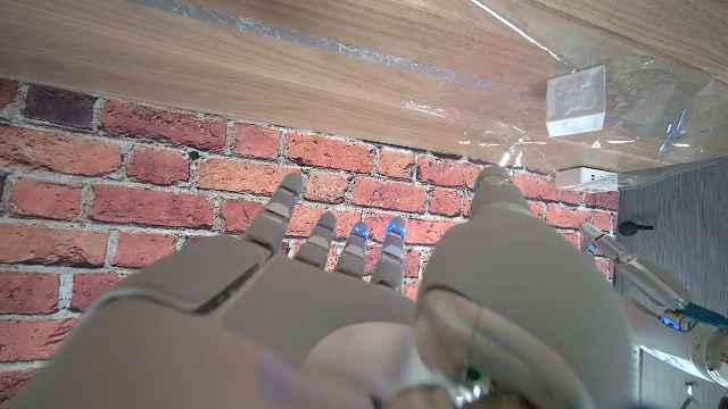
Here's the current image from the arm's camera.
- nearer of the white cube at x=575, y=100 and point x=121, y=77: The white cube at x=575, y=100.
